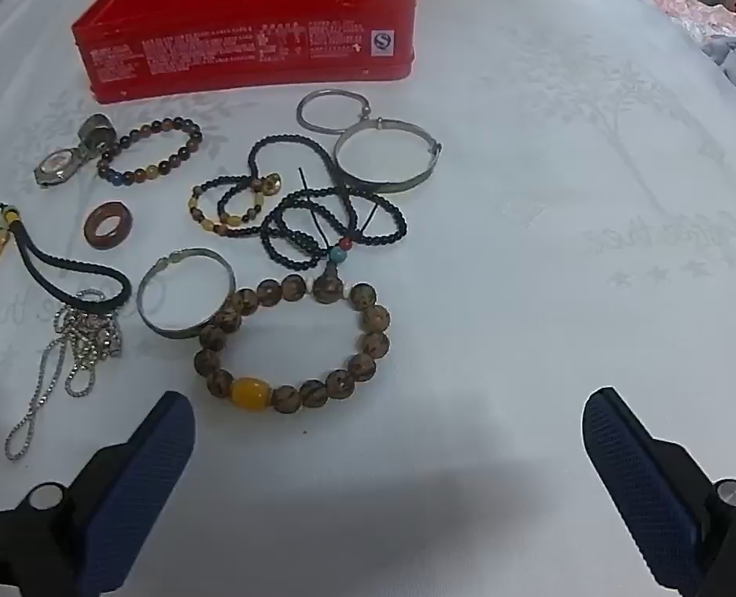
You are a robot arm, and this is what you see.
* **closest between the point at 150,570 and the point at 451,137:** The point at 150,570
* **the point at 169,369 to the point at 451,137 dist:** 20.5 cm
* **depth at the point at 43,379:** 19.5 cm
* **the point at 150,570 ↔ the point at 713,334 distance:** 27.9 cm
